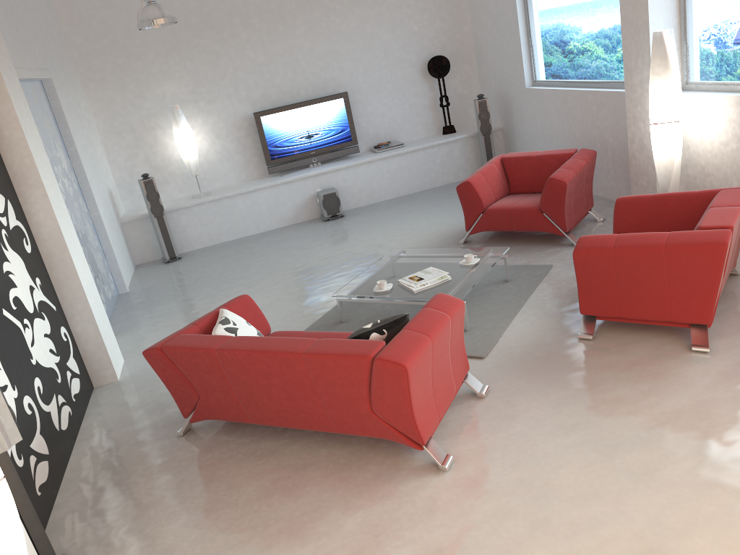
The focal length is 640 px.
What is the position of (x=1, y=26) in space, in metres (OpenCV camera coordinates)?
(-3.17, -2.16, 5.51)

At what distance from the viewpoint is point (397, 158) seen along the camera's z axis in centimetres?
914

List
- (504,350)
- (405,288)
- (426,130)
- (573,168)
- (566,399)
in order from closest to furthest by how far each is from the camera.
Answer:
(566,399)
(504,350)
(405,288)
(573,168)
(426,130)

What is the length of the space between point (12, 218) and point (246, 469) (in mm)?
2450

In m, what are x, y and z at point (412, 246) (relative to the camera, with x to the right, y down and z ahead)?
(0.47, -0.34, 7.02)

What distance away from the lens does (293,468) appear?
3.68 meters

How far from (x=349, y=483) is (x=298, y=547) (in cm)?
47

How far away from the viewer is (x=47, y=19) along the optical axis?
24.4ft

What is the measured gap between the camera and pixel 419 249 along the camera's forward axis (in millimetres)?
5957

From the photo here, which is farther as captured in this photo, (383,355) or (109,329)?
(109,329)

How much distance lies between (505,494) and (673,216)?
8.69 feet

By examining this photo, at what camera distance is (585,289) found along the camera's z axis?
14.3ft

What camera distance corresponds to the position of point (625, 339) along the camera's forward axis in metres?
4.28

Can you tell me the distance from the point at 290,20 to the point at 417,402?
705 centimetres

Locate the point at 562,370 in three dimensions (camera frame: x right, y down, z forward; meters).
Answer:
(1.23, 0.59, 4.08)

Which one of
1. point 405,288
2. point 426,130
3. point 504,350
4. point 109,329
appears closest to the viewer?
point 504,350

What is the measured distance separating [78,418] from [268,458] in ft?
5.72

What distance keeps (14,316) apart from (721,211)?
4.51m

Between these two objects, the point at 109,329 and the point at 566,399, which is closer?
the point at 566,399

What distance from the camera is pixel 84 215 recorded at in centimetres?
695

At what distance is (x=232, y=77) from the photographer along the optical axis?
29.1 feet

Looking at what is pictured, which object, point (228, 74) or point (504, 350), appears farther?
point (228, 74)

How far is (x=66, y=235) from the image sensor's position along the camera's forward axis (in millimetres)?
4936
